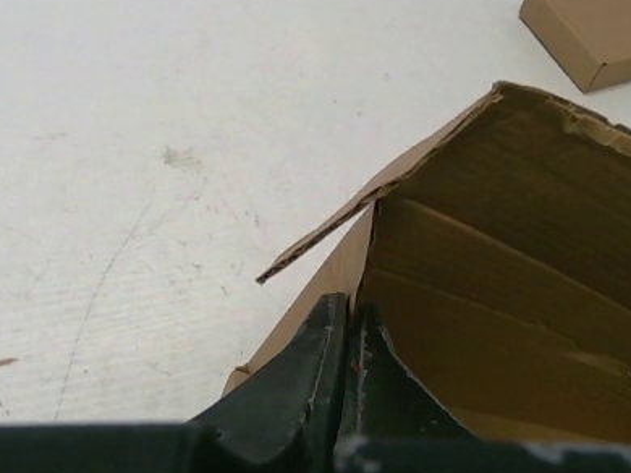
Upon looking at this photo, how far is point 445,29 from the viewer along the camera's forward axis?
0.435 meters

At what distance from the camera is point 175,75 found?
37.9 cm

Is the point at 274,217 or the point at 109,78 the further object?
the point at 109,78

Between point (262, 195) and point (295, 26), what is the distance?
0.460 feet

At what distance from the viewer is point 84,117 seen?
0.353 meters

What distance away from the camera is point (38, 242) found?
307 mm

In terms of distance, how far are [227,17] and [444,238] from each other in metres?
0.300

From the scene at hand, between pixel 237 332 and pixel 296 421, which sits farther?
pixel 237 332

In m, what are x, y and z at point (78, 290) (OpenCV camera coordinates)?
(-0.106, 0.024, 0.296)

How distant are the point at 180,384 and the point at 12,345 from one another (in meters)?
0.072

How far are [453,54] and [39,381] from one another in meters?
0.313

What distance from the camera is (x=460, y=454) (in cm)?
3.2

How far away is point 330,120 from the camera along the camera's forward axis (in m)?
0.373

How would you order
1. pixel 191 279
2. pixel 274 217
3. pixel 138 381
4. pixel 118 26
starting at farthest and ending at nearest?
pixel 118 26
pixel 274 217
pixel 191 279
pixel 138 381

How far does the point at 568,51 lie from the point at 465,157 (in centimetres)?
33.2

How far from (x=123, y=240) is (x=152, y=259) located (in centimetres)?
1.8

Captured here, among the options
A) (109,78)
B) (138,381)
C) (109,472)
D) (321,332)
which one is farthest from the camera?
(109,78)

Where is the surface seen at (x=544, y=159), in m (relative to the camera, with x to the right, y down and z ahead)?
(0.050, -0.017, 0.135)

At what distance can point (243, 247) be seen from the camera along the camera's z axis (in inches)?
12.52

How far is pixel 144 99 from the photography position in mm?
365

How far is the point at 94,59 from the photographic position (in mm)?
378

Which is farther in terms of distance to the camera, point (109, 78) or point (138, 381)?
point (109, 78)

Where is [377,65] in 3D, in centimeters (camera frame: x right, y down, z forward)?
(4.0, -10.9, 40.5)
